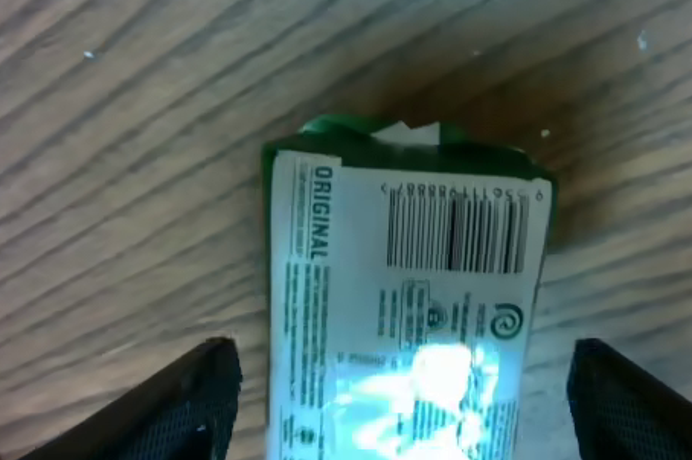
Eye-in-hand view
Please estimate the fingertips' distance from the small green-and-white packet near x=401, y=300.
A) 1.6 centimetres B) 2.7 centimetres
A) 1.6 centimetres
